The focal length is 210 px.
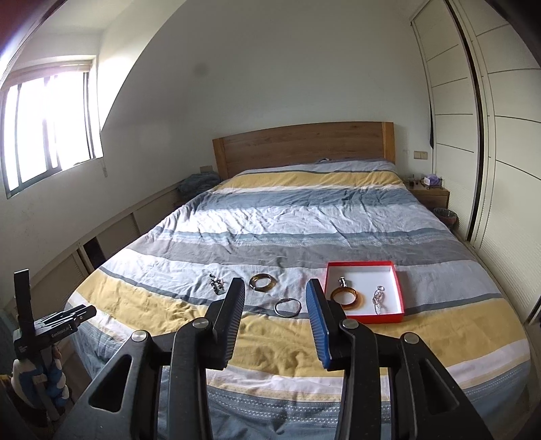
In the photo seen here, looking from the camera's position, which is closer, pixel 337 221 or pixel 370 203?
pixel 337 221

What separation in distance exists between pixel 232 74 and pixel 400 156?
1949mm

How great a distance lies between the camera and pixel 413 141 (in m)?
1.636

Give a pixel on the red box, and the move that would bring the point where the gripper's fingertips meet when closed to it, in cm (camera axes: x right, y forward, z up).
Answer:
(396, 292), offset (33.4, 36.1, -13.4)

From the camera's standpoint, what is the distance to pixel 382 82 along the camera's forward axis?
1451 mm

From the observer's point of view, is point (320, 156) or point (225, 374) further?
point (320, 156)

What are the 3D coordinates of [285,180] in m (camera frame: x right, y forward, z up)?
(0.083, 1.643, 0.399)

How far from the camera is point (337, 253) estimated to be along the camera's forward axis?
72.3 centimetres

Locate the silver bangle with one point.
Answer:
(287, 307)

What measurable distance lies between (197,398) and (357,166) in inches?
71.52

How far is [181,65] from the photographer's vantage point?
168.4cm

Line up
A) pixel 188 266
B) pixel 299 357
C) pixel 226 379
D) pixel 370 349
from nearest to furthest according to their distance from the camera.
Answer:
1. pixel 370 349
2. pixel 226 379
3. pixel 299 357
4. pixel 188 266

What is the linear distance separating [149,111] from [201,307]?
203.3 cm

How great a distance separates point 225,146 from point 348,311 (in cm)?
206.5

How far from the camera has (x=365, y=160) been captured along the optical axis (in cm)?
168.3

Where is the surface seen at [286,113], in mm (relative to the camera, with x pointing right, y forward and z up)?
(105, 1829, 1151)

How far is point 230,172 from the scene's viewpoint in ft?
7.154

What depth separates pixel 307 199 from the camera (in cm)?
127.6

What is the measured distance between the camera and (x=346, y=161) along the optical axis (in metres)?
1.706
